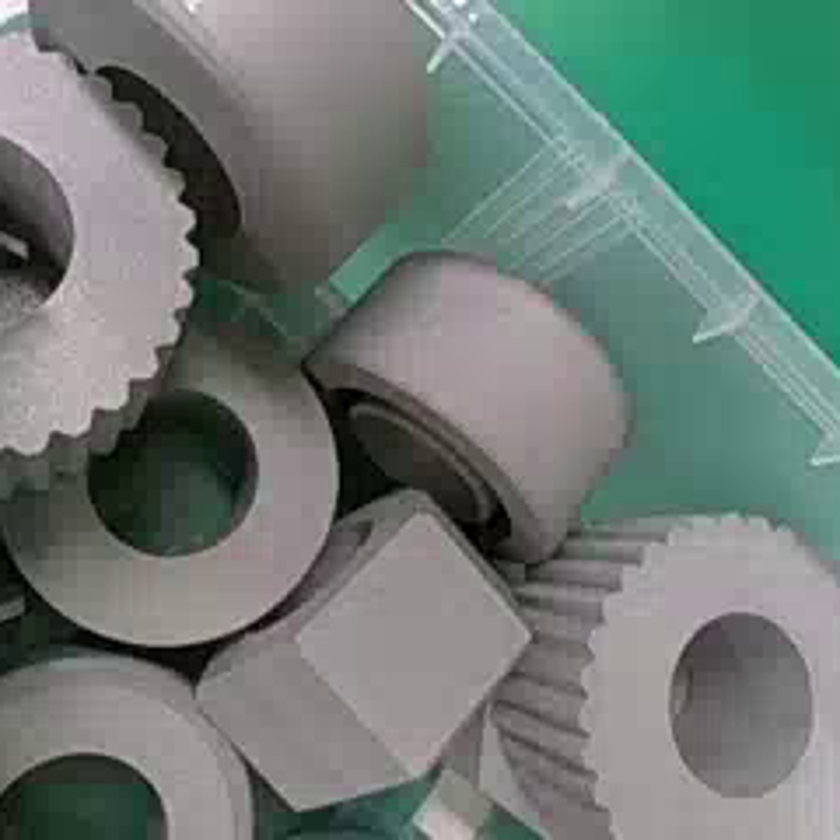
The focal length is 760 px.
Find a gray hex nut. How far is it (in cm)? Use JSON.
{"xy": [341, 694], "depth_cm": 18.8}
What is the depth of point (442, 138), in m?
0.200
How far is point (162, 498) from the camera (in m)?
0.274
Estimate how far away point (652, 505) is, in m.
0.261
